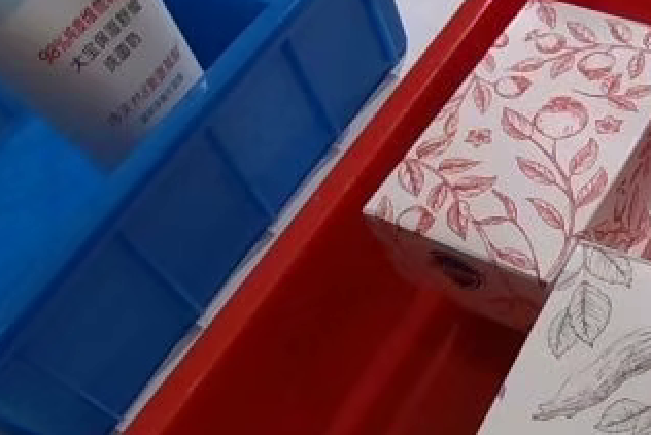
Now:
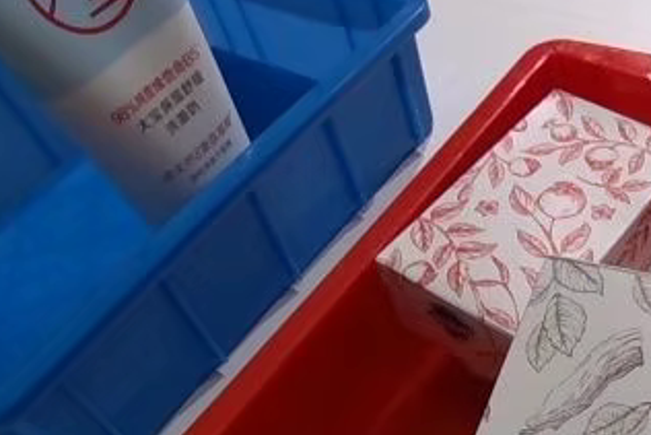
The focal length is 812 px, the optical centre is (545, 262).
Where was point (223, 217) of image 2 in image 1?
[180, 159]
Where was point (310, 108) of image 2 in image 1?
[264, 32]
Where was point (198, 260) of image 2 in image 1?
[158, 208]
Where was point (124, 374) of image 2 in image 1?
[91, 336]
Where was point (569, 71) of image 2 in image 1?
out of view
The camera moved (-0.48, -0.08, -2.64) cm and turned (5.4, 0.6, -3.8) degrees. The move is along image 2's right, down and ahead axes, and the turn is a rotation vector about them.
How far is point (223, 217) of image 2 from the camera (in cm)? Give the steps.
Match in image 1: (180, 159)
Lens distortion: small
With the camera's turn undone = (180, 159) rotated by (-5.4, -0.6, 3.8) degrees = (178, 212)
Parallax in x = 178 - 223 = -45 px
Pixels from centre = 178 - 545 = -367 px
Depth = (focal length * move right - pixels from centre * move ahead) / parallax = (812 * (-0.48) - (-367) * (-2.64)) / (-45) = (-389.76 - 968.88) / (-45) = -1358.64 / (-45) = 30.2 cm
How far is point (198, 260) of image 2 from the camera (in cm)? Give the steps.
Match in image 1: (158, 208)
Lens distortion: small
With the camera's turn undone = (158, 208) rotated by (-5.4, -0.6, 3.8) degrees = (151, 259)
Parallax in x = 151 - 198 = -47 px
Pixels from centre = 151 - 545 = -394 px
Depth = (focal length * move right - pixels from centre * move ahead) / parallax = (812 * (-0.48) - (-394) * (-2.64)) / (-47) = (-389.76 - 1040.16) / (-47) = -1429.92 / (-47) = 30.4 cm
